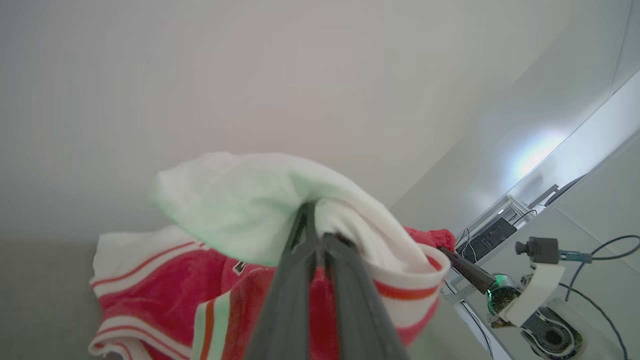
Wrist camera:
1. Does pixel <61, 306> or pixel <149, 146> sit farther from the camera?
pixel <149, 146>
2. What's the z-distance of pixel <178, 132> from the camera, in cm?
30.0 centimeters
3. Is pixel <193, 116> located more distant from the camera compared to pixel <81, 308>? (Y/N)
Y
